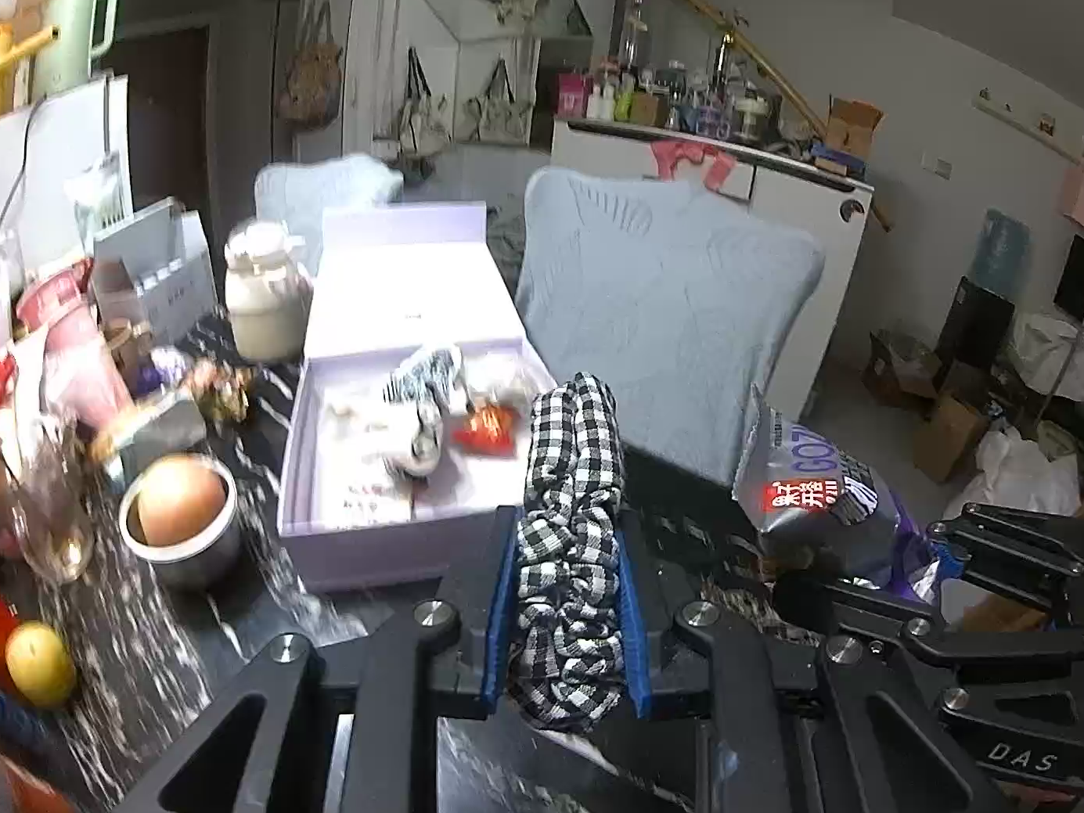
width (the black-and-white gingham fabric scrunchie)	22 mm.
